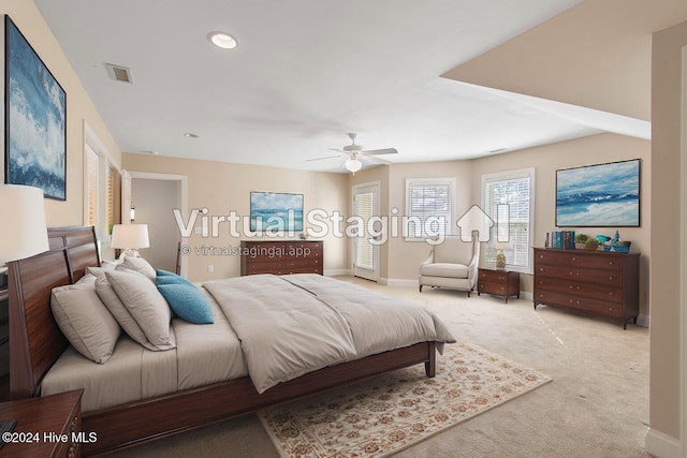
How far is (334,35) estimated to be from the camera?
221cm

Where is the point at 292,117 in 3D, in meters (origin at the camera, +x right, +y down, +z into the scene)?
(-0.61, -1.33, 3.87)

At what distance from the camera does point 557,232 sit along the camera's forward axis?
4.70 metres

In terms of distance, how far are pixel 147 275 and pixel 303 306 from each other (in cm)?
134

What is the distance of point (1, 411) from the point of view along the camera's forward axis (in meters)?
1.21

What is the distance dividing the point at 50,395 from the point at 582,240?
17.9 feet

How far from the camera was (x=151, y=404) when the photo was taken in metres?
1.64

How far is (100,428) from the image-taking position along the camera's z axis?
154 centimetres

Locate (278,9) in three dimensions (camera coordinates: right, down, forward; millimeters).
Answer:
(-386, -1307, 1934)

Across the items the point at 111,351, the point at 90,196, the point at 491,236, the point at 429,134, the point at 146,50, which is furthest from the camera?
the point at 491,236

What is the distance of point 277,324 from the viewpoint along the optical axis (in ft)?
6.82

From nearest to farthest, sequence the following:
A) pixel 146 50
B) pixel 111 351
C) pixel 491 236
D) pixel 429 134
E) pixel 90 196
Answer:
pixel 111 351
pixel 146 50
pixel 90 196
pixel 429 134
pixel 491 236

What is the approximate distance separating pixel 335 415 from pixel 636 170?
15.5ft

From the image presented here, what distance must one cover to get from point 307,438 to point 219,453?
480 mm

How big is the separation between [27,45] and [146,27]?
2.10 ft

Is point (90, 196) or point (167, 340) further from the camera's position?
point (90, 196)

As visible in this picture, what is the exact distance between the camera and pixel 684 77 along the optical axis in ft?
5.53

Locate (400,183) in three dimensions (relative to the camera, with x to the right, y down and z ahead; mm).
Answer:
(1180, -926, 6688)

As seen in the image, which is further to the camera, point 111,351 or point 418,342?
point 418,342

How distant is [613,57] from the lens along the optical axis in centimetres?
221

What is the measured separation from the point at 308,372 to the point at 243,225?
16.8ft

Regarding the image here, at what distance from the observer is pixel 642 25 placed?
1.83 metres

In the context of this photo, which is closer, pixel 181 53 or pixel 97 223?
pixel 181 53
